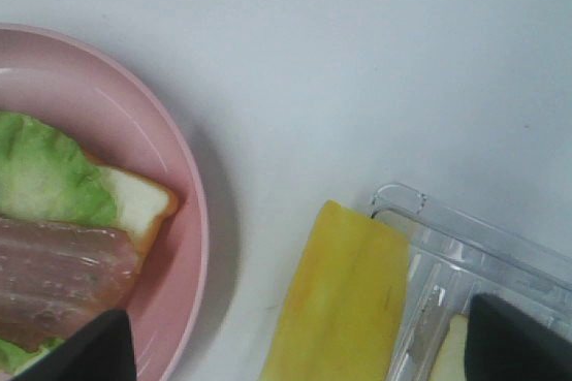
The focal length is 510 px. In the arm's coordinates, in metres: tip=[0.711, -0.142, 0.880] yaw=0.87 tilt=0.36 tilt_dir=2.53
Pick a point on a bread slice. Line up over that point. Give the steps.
Bread slice: pixel (145, 202)
Where the gripper would land: (293, 282)
Gap right in the picture ≈ -0.068 m
Gap up in the picture ≈ 0.031 m
Picture right, in the arm's axes = (cos(yaw), sin(yaw)) = (cos(0.87), sin(0.87)) = (0.645, 0.764)
Picture up, in the arm's axes = (-sin(yaw), cos(yaw)) = (-0.764, 0.645)
Move = gap right × picture right + gap up × picture up = -0.068 × (0.645, 0.764) + 0.031 × (-0.764, 0.645) = (-0.068, -0.032) m
Goal = tip + move = (0.711, -0.142) + (-0.068, -0.032) = (0.643, -0.174) m
Length of the move = √((-0.068)² + (-0.032)²) = 0.075 m
Already lined up (within 0.02 m)? 0.075 ≥ 0.02, so no
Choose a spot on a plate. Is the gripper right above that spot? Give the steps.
Plate: pixel (35, 71)
Where the gripper would land: (293, 282)
Gap right in the picture ≈ -0.125 m
Gap up in the picture ≈ 0.094 m
Picture right, in the arm's axes = (cos(yaw), sin(yaw)) = (cos(0.87), sin(0.87)) = (0.645, 0.764)
Picture up, in the arm's axes = (-sin(yaw), cos(yaw)) = (-0.764, 0.645)
Move = gap right × picture right + gap up × picture up = -0.125 × (0.645, 0.764) + 0.094 × (-0.764, 0.645) = (-0.152, -0.035) m
Goal = tip + move = (0.711, -0.142) + (-0.152, -0.035) = (0.559, -0.177) m
Length of the move = √((-0.152)² + (-0.035)²) = 0.156 m
Lined up (within 0.02 m)? 0.156 ≥ 0.02, so no
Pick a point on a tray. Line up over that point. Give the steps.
Tray: pixel (464, 257)
Where the gripper would land: (293, 282)
Gap right in the picture ≈ 0.086 m
Gap up in the picture ≈ 0.006 m
Picture right, in the arm's axes = (cos(yaw), sin(yaw)) = (cos(0.87), sin(0.87)) = (0.645, 0.764)
Picture up, in the arm's axes = (-sin(yaw), cos(yaw)) = (-0.764, 0.645)
Move = gap right × picture right + gap up × picture up = 0.086 × (0.645, 0.764) + 0.006 × (-0.764, 0.645) = (0.051, 0.070) m
Goal = tip + move = (0.711, -0.142) + (0.051, 0.070) = (0.762, -0.072) m
Length of the move = √(0.051² + 0.070²) = 0.087 m
Already lined up (within 0.02 m)? 0.087 ≥ 0.02, so no
